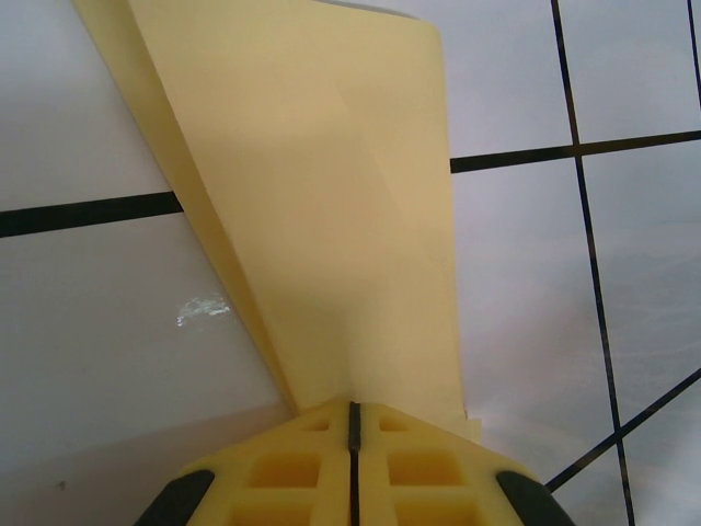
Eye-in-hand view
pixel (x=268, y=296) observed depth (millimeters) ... 85
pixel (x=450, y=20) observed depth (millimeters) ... 115
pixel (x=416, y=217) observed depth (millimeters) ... 105
